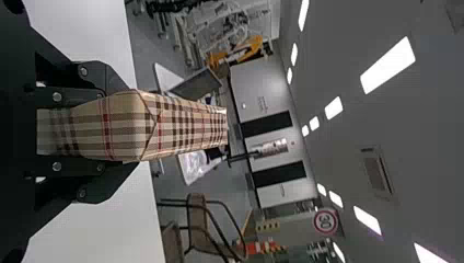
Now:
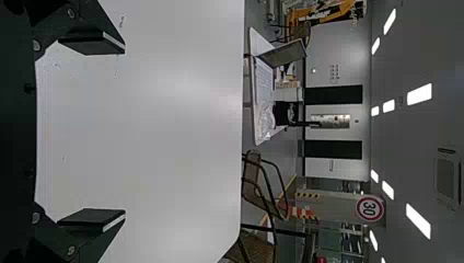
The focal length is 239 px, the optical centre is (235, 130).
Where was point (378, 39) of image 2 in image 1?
[289, 70]
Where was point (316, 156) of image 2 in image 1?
[266, 184]
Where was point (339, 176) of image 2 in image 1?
[292, 199]
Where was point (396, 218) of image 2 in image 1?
[350, 223]
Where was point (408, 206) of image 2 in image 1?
[356, 208]
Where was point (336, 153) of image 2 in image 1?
[283, 178]
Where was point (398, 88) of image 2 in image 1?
[317, 105]
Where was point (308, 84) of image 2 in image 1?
[241, 119]
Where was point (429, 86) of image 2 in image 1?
[338, 98]
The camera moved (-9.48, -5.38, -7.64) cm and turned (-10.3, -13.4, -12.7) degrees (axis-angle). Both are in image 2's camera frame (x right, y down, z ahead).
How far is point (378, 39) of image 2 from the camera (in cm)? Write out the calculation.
Match in image 1: (289, 70)
Lens distortion: small
With the camera's turn undone = (289, 70) rotated by (10.3, 13.4, 12.7) degrees = (377, 36)
Shift in y = 36 − 39 = -3 px, too small to triangulate
Estimated depth ≈ 799.2 cm
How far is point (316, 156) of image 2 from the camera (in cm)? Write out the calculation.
Match in image 1: (266, 184)
Lens distortion: small
With the camera's turn undone = (266, 184) rotated by (10.3, 13.4, 12.7) degrees = (315, 154)
Shift in y = 154 − 156 = -2 px, too small to triangulate
Estimated depth ≈ 973.7 cm
